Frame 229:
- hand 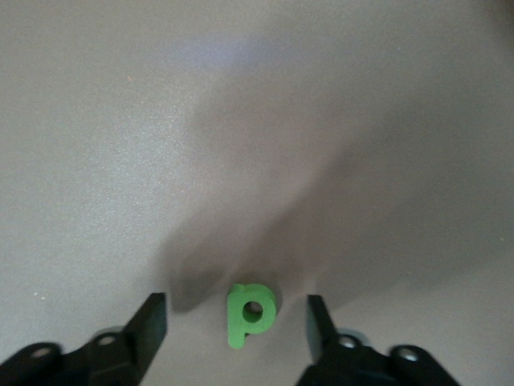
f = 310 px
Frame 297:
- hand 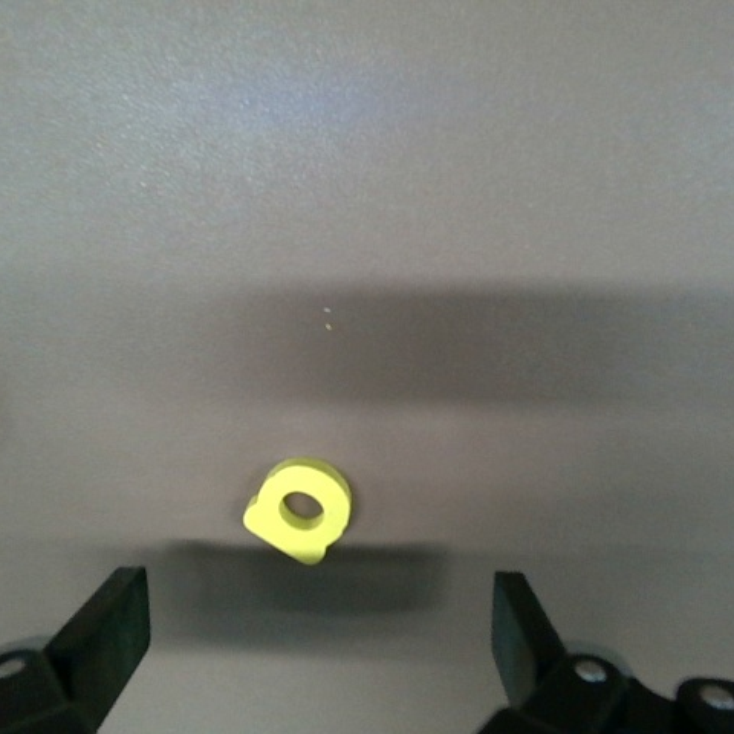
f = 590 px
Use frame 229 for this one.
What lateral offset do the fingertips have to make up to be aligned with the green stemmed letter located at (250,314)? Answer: 7 millimeters right
